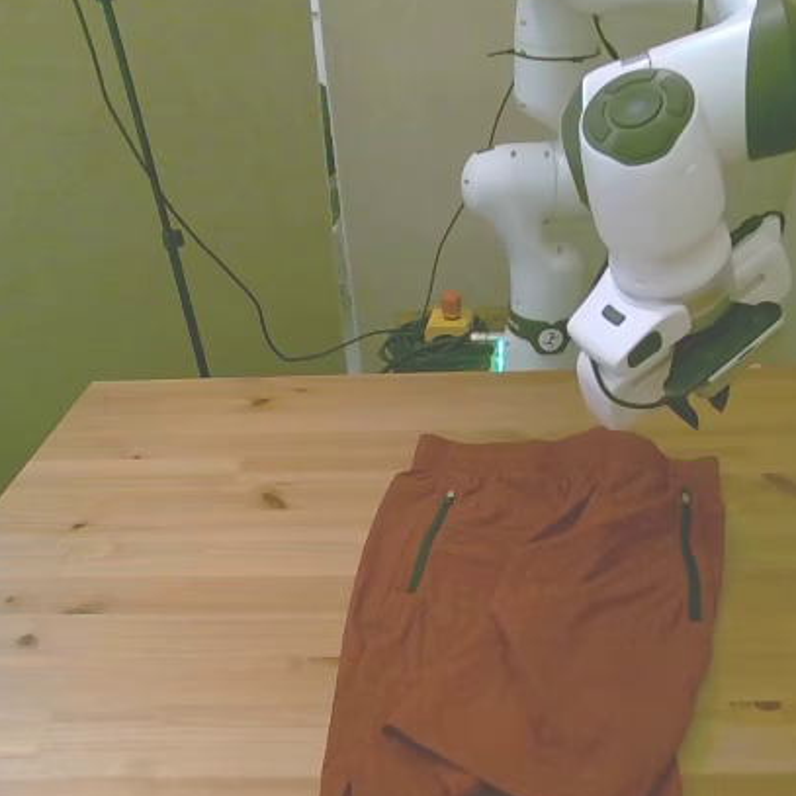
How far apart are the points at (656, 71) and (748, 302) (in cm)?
22.3
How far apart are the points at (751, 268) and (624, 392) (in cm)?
13.6
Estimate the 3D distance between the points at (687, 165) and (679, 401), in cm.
25.7
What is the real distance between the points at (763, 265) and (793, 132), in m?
0.111
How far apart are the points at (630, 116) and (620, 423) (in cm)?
25.2
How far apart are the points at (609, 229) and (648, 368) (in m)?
0.143
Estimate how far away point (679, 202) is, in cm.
48.4
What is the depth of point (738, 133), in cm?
53.3
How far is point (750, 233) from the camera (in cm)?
60.0
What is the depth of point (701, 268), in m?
0.534
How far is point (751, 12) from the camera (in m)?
0.531
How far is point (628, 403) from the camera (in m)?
0.629
